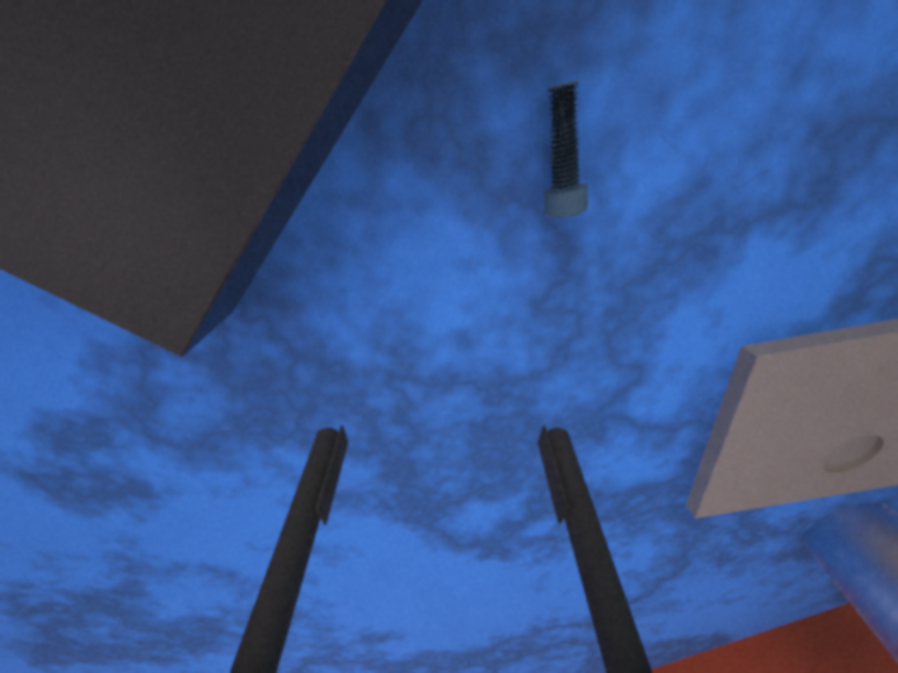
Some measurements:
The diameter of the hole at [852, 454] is 0.03 m.
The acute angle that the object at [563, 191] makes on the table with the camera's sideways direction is 78 deg.
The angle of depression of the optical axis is 59 deg.
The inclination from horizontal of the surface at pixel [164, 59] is 0 deg.
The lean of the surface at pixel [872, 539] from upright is 8 deg.
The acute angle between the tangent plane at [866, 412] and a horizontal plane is 0 deg.
